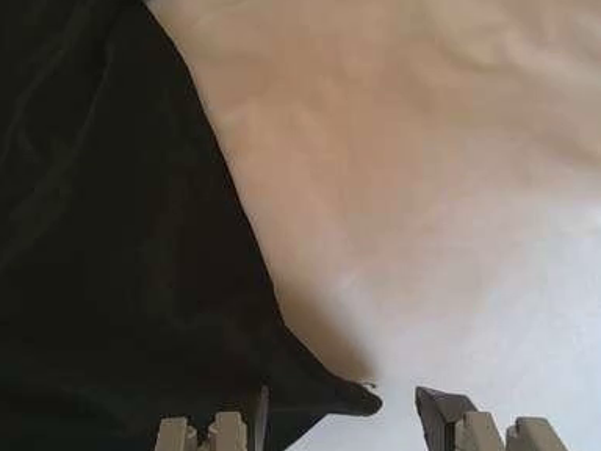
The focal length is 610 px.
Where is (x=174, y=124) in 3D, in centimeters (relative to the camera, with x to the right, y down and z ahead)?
(-6.9, -5.5, 33.9)

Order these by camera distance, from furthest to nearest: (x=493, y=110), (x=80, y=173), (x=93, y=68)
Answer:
(x=93, y=68) → (x=80, y=173) → (x=493, y=110)

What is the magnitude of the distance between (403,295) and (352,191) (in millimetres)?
55

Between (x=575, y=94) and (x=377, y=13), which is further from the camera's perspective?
(x=377, y=13)

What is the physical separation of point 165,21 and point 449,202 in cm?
23.6

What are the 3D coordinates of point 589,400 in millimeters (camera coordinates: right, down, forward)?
(129, 78, 264)

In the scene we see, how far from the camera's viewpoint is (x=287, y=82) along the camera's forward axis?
1.107 feet

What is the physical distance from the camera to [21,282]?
0.30 meters

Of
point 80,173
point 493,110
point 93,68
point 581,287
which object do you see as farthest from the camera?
point 93,68

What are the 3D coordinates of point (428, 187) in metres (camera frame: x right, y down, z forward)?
(0.059, -0.018, 0.284)

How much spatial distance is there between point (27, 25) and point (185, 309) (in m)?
0.27

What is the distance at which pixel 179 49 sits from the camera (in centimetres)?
38.5

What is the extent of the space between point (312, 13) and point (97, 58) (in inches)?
5.26

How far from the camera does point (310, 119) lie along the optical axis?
31.8 centimetres

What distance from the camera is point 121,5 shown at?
1.339ft

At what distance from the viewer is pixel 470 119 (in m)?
0.30

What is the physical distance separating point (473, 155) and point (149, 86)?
0.19 metres

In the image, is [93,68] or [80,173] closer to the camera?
[80,173]

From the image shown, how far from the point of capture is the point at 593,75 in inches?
11.46

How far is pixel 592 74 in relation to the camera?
0.29 m

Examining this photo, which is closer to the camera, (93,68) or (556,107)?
(556,107)

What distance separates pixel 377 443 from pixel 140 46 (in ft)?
0.88

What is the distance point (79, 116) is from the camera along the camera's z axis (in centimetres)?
35.5
